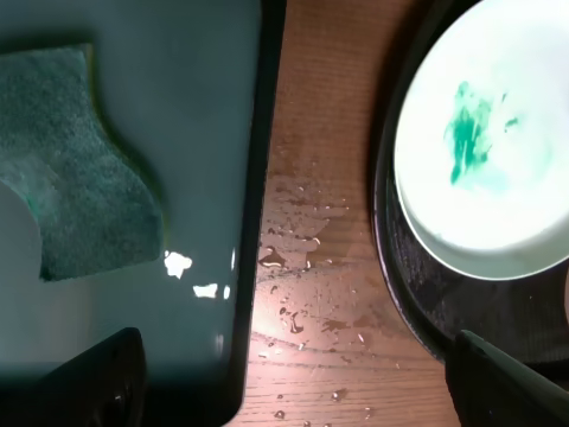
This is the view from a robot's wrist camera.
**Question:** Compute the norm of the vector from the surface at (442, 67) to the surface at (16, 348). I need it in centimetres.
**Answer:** approx. 31.4 centimetres

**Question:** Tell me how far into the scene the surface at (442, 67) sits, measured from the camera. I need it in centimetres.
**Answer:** approx. 23.0 centimetres

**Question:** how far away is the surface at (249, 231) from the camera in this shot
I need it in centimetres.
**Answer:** approx. 24.2 centimetres

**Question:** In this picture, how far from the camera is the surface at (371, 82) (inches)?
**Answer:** approx. 9.2 inches

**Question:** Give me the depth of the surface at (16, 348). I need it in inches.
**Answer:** approx. 9.5 inches

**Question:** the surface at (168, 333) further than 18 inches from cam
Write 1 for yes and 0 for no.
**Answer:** 0

